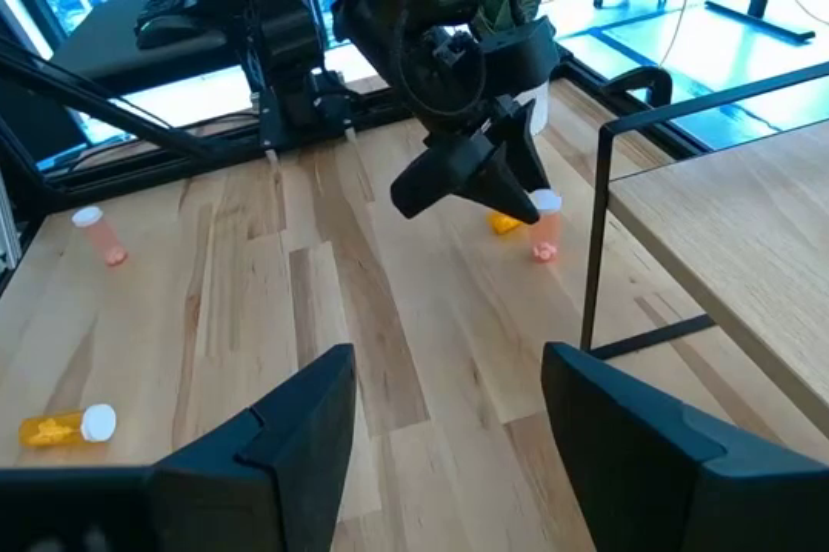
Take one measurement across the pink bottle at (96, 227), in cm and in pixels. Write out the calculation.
True size ≈ 6.4 cm
Opposite edges: (82, 209), (122, 260)
Size in pixels = √((122 - 82)² + (260 - 209)²) = 65 px
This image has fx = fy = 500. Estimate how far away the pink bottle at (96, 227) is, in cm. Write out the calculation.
Depth = focal length · true size / size in pixels = 500 · 6.4 / 65 = 49.2 cm
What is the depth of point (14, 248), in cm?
57.9
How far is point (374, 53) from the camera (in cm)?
35.1
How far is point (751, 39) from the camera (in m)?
2.557
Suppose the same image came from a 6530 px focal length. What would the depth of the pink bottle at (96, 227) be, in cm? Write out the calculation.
Depth = focal length · true size / size in pixels = 6530 · 6.4 / 65 = 643.0 cm
